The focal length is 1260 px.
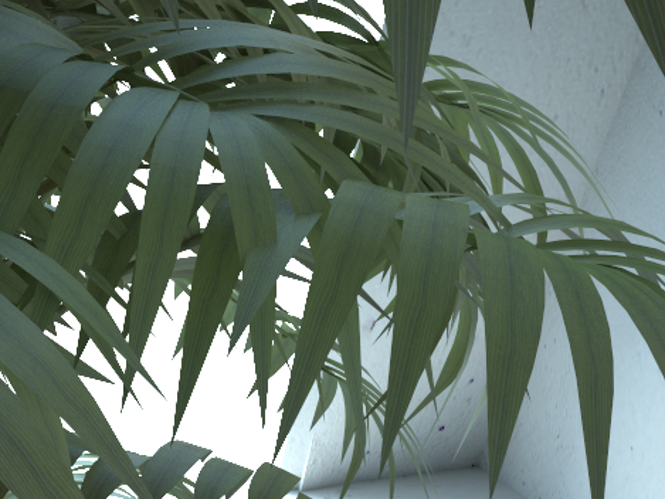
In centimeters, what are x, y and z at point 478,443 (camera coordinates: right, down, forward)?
(29, 39, 264)

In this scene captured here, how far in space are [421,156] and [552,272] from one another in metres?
0.06

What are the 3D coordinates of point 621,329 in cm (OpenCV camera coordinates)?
(47, 13, 213)

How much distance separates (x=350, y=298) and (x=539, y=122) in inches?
15.6

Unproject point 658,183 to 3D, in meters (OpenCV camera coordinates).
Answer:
(0.50, -0.10, 1.99)

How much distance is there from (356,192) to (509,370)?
0.07m

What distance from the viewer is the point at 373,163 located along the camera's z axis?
0.61 m

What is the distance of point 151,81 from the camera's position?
34cm

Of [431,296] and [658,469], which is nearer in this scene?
[431,296]

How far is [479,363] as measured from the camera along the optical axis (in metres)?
2.45

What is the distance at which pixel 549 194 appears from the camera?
2175 mm

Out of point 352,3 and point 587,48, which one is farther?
point 587,48

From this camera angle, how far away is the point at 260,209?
0.92 ft

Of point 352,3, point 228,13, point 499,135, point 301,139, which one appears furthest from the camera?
point 499,135

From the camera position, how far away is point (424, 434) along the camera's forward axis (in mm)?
2566

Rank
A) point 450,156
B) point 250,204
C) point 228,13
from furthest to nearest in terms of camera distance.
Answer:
point 450,156
point 228,13
point 250,204

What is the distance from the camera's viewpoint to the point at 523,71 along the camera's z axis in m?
1.96

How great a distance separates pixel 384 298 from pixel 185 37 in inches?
74.3

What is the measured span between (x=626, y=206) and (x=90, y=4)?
1634 mm

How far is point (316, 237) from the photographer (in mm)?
292

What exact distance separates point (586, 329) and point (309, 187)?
0.07 m

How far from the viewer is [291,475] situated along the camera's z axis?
54 cm

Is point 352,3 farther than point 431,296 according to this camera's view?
Yes
